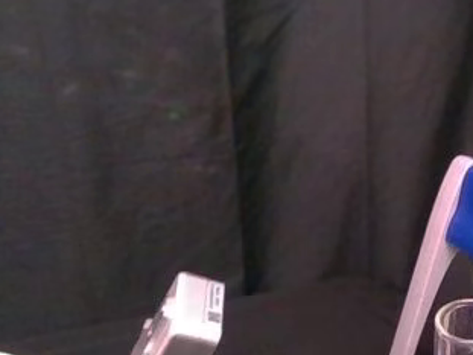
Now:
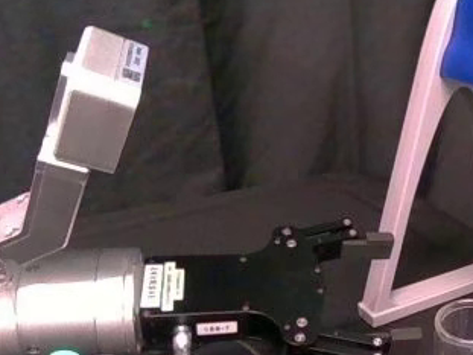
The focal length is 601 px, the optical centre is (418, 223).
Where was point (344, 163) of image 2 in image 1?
[354, 267]
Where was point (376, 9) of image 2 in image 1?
[390, 135]
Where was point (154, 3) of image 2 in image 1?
[195, 137]
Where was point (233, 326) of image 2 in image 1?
out of view
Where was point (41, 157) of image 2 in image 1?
out of view
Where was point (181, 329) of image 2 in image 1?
out of view
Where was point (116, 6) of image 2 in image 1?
[163, 140]
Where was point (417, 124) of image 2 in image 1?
[425, 278]
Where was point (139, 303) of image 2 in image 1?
out of view
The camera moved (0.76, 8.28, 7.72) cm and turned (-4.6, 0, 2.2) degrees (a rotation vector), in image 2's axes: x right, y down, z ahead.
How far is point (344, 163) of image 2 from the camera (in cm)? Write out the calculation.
Same point in image 1: (354, 267)
Lens distortion: small
Corrected for the turn = (354, 267) rotated by (4.6, 0, -2.2) degrees = (355, 221)
Disparity in y = 221 − 163 = 58 px
Pixels from centre = 221 − 223 = -2 px
Depth = (focal length × move down − pixels from centre × move ahead) ÷ disparity = (601 × 8.28 − (-2) × 7.72) ÷ 58 = (4976.28 − (-15.44)) ÷ 58 = 4991.72 ÷ 58 = 86.1 cm
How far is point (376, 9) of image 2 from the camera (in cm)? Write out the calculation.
Same point in image 1: (390, 135)
Lens distortion: small
Corrected for the turn = (390, 135) rotated by (4.6, 0, -2.2) degrees = (385, 86)
Disparity in y = 86 − 9 = 77 px
Pixels from centre = 86 − 223 = -137 px
Depth = (focal length × move down − pixels from centre × move ahead) ÷ disparity = (601 × 8.28 − (-137) × 7.72) ÷ 77 = (4976.28 − (-1057.64)) ÷ 77 = 6033.92 ÷ 77 = 78.4 cm
